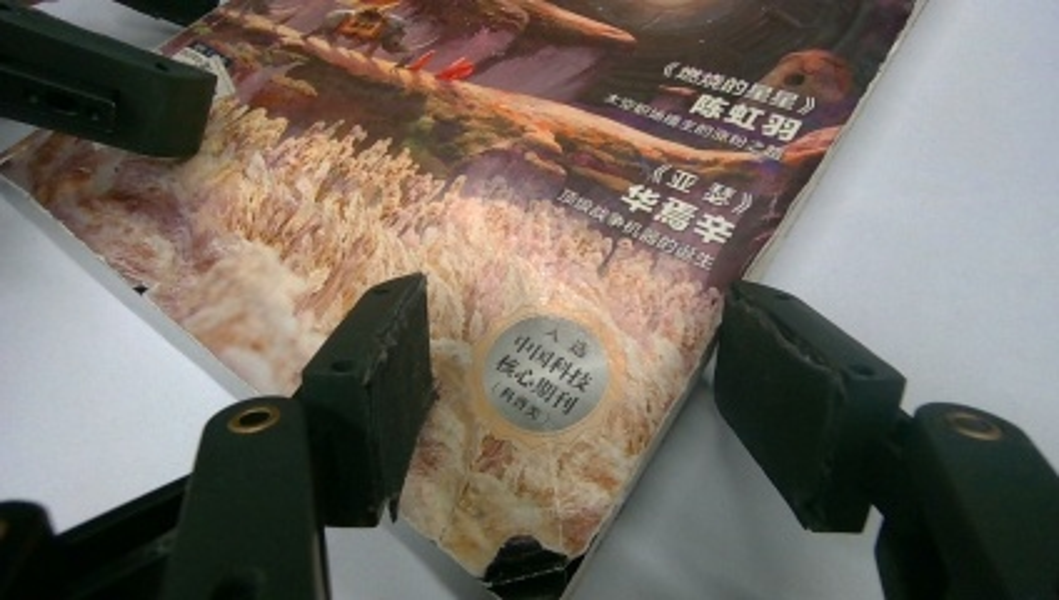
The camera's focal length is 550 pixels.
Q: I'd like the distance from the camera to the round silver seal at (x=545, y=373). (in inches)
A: 4 in
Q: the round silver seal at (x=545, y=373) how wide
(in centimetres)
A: 2 cm
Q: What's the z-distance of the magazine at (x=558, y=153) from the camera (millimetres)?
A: 116 mm
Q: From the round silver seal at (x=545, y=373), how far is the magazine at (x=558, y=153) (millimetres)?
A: 51 mm
